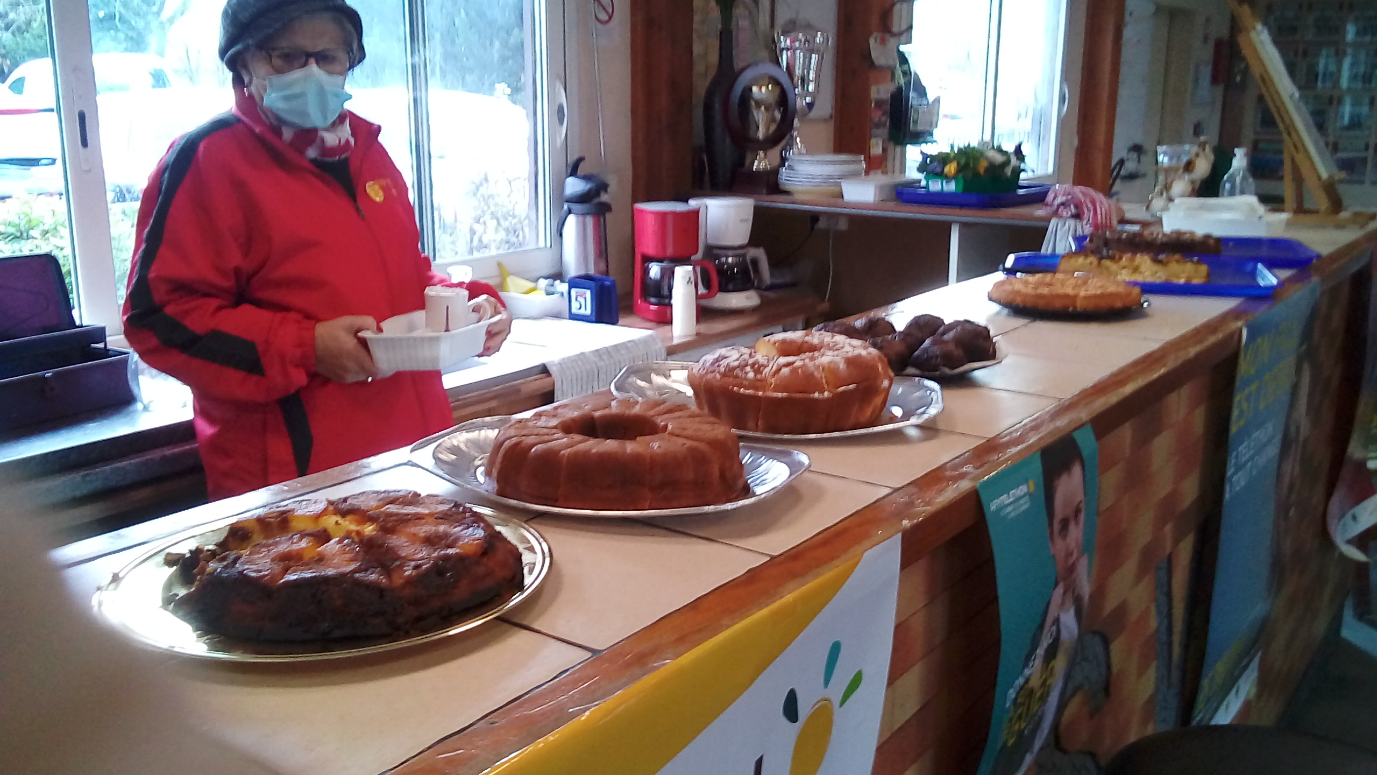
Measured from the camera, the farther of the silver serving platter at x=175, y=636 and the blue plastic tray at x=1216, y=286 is the blue plastic tray.
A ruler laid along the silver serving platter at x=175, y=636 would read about 1 foot.
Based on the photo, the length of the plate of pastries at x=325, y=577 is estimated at 1 foot.
